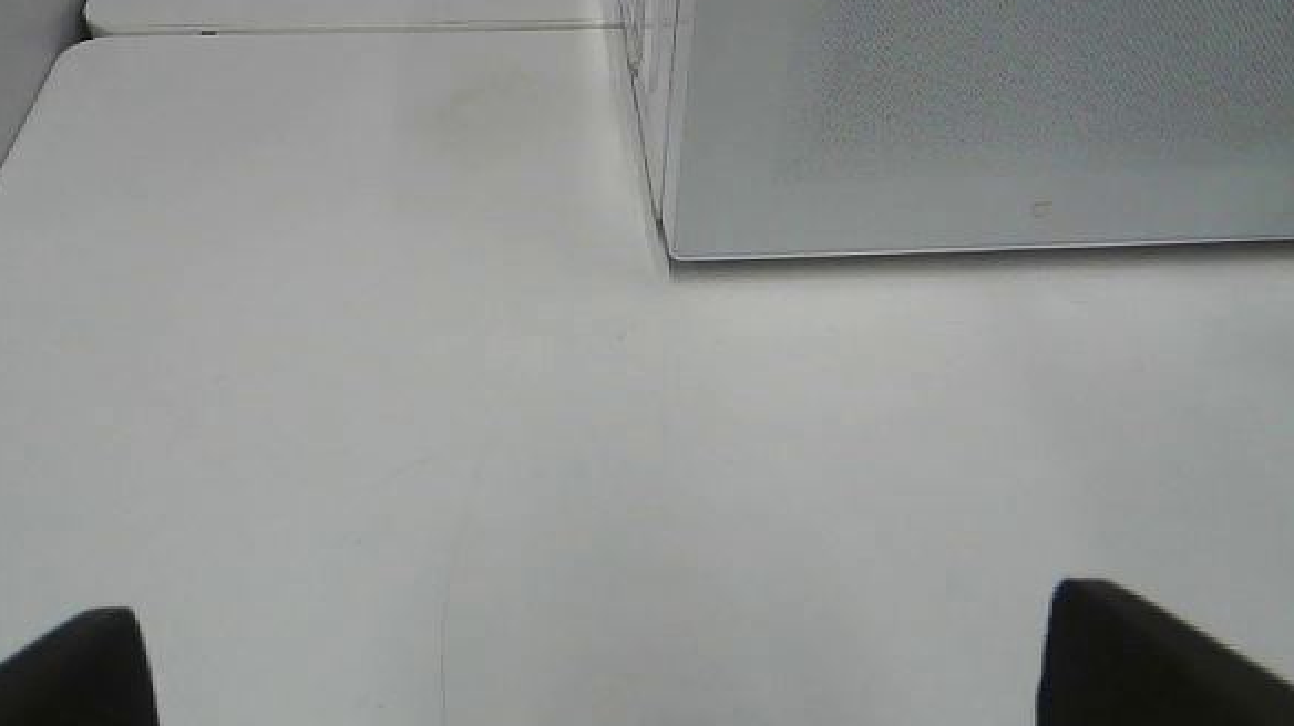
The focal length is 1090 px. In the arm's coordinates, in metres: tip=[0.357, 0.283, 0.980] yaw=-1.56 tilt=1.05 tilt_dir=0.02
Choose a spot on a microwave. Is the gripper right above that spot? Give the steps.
Microwave: pixel (991, 74)
Spot straight below the gripper: below the image
Gap right in the image ≈ 0.175 m
Gap up in the image ≈ 0.349 m
Image right, in the arm's axes = (cos(yaw), sin(yaw)) = (cos(-1.56), sin(-1.56)) = (0.011, -1.000)
Image up, in the arm's axes = (-sin(yaw), cos(yaw)) = (1.000, 0.011)
Move = gap right · image right + gap up · image up = 0.175 · (0.011, -1.000) + 0.349 · (1.000, 0.011) = (0.351, -0.171) m
New position = tip + move = (0.357, 0.283) + (0.351, -0.171) = (0.708, 0.112) m
Distance to move = √(0.351² + (-0.171)²) = 0.390 m
Lined up (within 0.02 m)? 0.390 ≥ 0.02, so no
